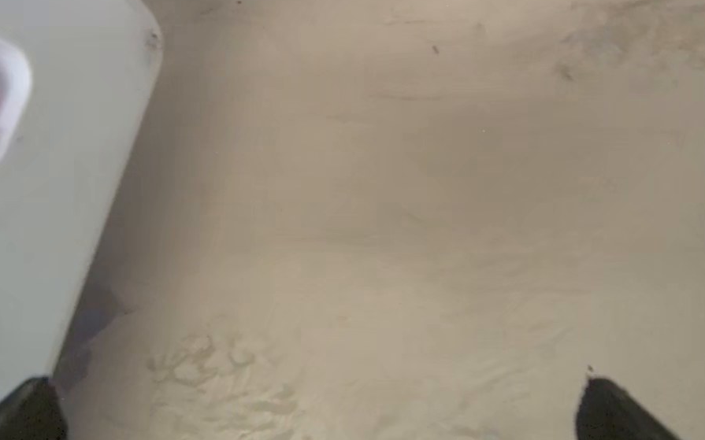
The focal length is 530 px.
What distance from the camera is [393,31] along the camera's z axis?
0.281 m

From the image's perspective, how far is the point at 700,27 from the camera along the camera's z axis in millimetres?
246

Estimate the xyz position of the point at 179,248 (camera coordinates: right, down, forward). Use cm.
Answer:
(-8.9, 1.2, 27.4)

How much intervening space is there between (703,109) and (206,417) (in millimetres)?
250

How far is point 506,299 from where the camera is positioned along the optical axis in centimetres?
23.5

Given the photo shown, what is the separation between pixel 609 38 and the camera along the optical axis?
0.833 ft

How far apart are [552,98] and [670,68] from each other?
0.171 feet

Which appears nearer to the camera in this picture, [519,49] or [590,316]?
[590,316]

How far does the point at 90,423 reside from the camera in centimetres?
25.9

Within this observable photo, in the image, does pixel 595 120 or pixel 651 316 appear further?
pixel 595 120

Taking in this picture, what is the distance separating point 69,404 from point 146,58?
0.161 meters

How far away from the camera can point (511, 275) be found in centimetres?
23.6

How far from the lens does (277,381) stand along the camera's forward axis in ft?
0.806

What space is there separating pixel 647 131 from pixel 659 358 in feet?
0.286

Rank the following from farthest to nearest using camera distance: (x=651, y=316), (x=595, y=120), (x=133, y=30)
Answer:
(x=595, y=120) → (x=651, y=316) → (x=133, y=30)

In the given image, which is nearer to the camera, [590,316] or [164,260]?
[590,316]

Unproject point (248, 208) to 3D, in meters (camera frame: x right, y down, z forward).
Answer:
(-0.054, -0.007, 0.271)

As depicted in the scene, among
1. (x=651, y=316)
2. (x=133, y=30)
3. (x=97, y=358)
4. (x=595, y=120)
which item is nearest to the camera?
(x=133, y=30)

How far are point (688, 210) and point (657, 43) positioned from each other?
7.6 centimetres

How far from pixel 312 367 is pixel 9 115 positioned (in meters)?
0.152

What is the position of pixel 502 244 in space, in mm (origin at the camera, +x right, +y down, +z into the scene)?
(64, 8, 241)

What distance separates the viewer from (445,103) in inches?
10.37

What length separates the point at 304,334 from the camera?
248mm
